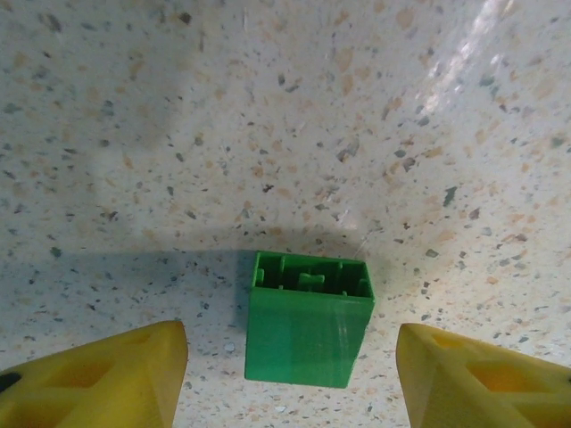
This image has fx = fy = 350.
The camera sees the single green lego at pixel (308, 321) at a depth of 90 mm.
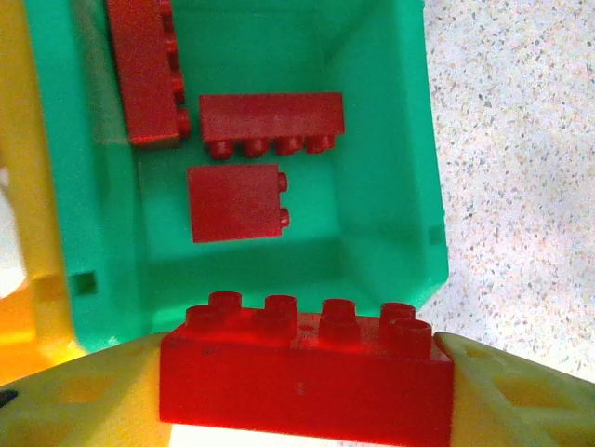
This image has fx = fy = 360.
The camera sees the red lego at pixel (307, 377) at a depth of 77 mm.
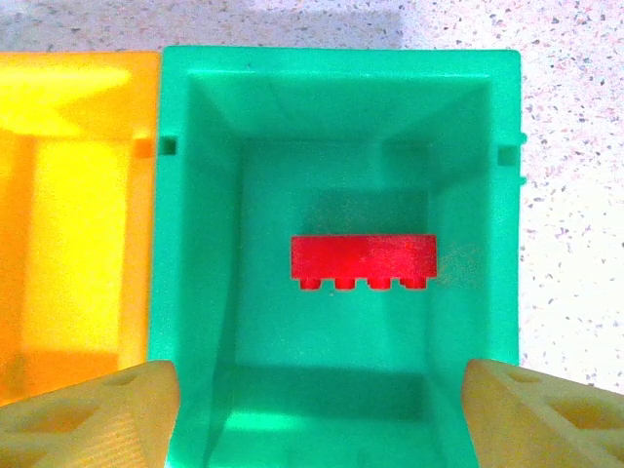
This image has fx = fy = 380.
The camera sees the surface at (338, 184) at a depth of 201 mm.
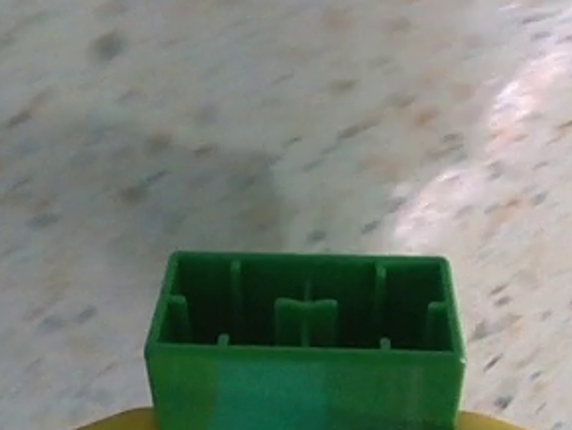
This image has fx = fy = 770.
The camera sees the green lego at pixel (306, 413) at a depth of 84 mm.
